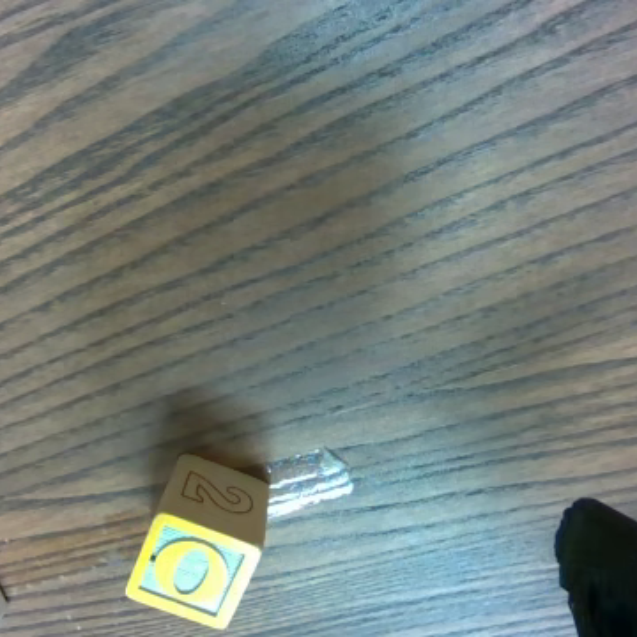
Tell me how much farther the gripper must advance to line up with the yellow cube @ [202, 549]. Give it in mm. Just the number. 39
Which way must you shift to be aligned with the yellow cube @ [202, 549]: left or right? left
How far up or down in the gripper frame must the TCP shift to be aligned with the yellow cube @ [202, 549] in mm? 47 down
